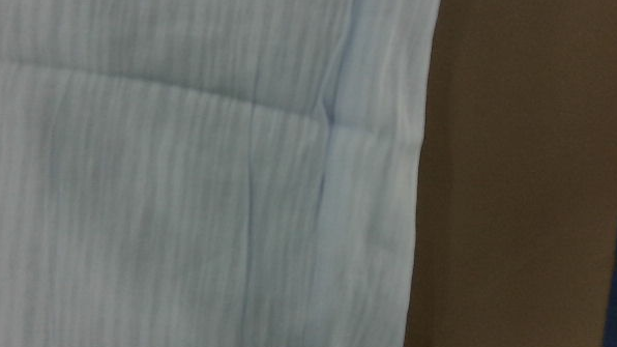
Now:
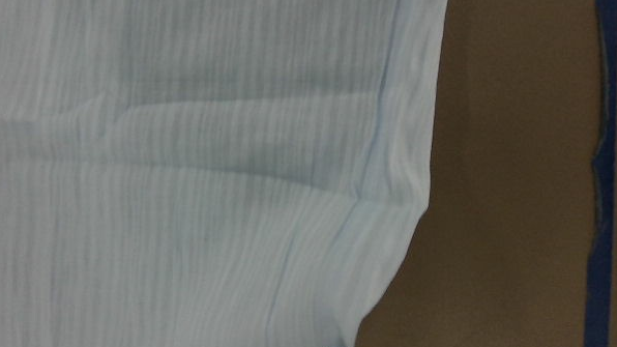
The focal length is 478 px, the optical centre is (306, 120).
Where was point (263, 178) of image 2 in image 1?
[183, 90]
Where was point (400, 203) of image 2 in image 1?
[377, 131]
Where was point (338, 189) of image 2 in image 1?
[290, 109]
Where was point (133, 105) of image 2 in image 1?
out of view
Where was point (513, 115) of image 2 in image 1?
[543, 16]
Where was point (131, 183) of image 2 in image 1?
out of view
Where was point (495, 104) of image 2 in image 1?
out of view
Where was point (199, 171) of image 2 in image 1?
[89, 74]
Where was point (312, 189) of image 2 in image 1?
[253, 107]
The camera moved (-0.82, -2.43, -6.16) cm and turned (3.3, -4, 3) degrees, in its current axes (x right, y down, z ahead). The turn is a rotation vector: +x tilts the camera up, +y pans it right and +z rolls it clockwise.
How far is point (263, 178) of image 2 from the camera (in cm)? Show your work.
Same point in image 1: (183, 90)
Lens distortion: small
Without the rotation = (183, 90) rotated by (-3.3, 4, -3) degrees = (218, 123)
Disparity in y = 123 − 178 = -55 px
Pixels from centre = 123 − 120 = 3 px
Depth = (focal length × move down − pixels from centre × move ahead) / disparity = (478 × (-2.43) − 3 × (-6.16)) / (-55) = (-1161.54 − (-18.48)) / (-55) = -1143.06 / (-55) = 20.8 cm
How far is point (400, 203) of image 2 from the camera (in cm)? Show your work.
Same point in image 1: (377, 131)
Lens distortion: small
Without the rotation = (377, 131) rotated by (-3.3, 4, -3) degrees = (413, 154)
Disparity in y = 154 − 203 = -49 px
Pixels from centre = 154 − 120 = 34 px
Depth = (focal length × move down − pixels from centre × move ahead) / disparity = (478 × (-2.43) − 34 × (-6.16)) / (-49) = (-1161.54 − (-209.44)) / (-49) = -952.1 / (-49) = 19.4 cm
